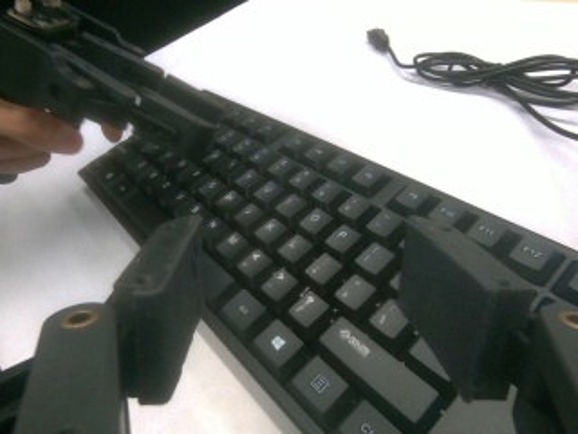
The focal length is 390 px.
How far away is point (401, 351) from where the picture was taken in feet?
0.50

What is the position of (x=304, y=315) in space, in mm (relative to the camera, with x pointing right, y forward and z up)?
(6, 167, -42)

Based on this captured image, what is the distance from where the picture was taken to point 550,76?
0.26 meters

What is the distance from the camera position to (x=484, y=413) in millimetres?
133

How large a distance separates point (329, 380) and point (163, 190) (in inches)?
6.31

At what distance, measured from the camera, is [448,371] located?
8.1cm

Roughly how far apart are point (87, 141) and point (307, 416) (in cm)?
31.8

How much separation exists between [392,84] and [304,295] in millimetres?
217

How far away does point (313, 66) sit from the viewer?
0.37 metres

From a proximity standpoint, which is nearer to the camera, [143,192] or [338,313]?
[338,313]

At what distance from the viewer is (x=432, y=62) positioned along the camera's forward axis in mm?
313

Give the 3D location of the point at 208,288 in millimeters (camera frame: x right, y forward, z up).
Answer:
(-40, 190, -35)

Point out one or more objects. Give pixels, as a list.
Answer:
- coiled cable [508,73]

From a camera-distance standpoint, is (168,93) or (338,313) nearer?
(338,313)

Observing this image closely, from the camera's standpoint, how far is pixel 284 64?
38.5 cm

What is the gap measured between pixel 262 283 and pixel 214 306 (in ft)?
0.08

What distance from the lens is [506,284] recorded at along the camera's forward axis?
70 mm
